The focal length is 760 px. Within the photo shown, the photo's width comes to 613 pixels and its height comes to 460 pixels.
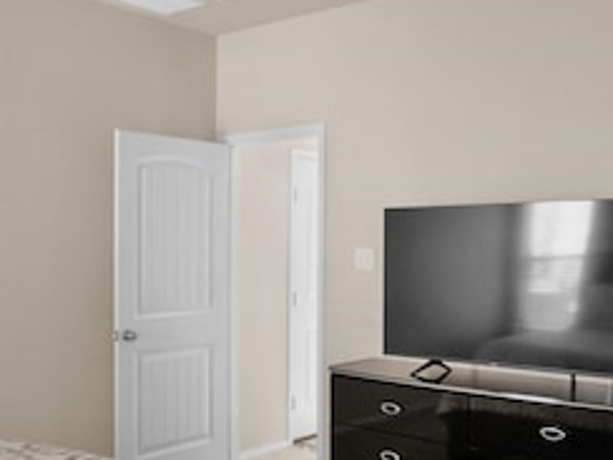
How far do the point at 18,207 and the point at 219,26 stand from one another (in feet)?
5.27

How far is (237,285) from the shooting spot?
5.00m

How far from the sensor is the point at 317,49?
4.47 metres

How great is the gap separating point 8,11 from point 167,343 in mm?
1925

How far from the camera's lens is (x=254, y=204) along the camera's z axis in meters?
5.24

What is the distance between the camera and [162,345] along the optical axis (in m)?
4.56

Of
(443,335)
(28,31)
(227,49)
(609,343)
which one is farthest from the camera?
(227,49)

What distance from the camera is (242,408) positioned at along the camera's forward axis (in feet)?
16.7

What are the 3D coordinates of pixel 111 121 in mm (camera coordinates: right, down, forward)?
(-1065, -601, 4577)

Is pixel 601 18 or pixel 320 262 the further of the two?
pixel 320 262

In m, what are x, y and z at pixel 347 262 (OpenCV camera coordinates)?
(0.25, 0.19, 4.30)

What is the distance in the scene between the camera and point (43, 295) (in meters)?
4.29

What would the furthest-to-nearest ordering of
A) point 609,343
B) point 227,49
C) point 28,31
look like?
1. point 227,49
2. point 28,31
3. point 609,343

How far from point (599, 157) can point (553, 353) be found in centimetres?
90

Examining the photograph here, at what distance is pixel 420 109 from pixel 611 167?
1.10 m

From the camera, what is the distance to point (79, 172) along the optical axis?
14.6ft

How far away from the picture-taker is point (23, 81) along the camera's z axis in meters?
4.24

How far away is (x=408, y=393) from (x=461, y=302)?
1.56ft

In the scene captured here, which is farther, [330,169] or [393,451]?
[330,169]

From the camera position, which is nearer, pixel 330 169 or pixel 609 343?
pixel 609 343

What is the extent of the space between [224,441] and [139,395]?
722mm

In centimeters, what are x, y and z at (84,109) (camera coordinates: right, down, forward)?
(-118, -65, 446)

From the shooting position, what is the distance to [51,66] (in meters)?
4.34
